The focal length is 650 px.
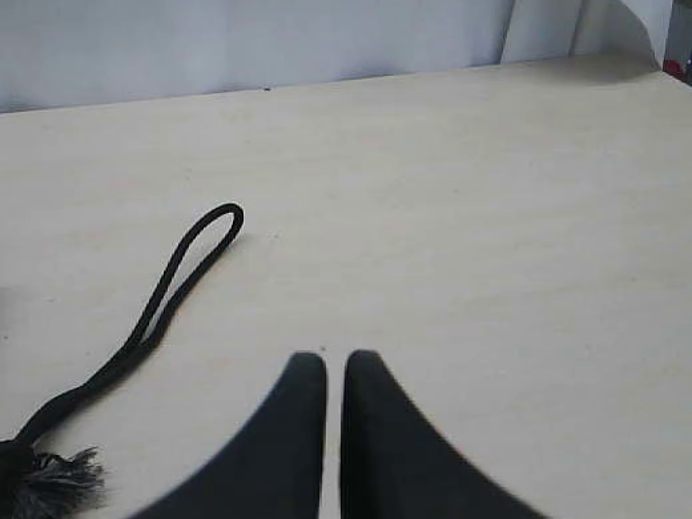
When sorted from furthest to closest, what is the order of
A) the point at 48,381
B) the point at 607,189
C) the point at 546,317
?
the point at 607,189 → the point at 546,317 → the point at 48,381

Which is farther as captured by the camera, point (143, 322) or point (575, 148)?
point (575, 148)

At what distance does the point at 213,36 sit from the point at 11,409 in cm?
45.5

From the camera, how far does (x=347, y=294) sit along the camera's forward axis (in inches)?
16.88

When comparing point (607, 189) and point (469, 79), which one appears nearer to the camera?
point (607, 189)

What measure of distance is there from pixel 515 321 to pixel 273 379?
0.509ft

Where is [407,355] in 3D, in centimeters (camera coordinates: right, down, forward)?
(3.6, 5.6, 38.5)

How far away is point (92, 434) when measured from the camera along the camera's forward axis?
1.091 ft

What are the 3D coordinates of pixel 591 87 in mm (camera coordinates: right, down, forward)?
(269, -190, 735)

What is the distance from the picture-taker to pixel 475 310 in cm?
42.0

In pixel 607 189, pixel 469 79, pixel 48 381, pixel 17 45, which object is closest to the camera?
pixel 48 381

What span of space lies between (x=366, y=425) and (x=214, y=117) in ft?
1.974

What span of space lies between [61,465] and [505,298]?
0.905ft

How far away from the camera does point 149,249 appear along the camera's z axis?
46.5 centimetres

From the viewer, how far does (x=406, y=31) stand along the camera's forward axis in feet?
2.402

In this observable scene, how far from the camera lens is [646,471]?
326mm

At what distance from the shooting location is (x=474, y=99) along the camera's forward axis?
2.300 ft

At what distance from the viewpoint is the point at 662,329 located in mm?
410

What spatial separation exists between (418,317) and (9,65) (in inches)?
19.47

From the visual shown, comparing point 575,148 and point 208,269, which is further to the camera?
point 575,148

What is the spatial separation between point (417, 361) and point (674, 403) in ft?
0.446

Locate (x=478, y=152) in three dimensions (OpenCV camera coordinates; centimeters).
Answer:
(12.0, -9.7, 59.9)

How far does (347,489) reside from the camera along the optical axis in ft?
0.343
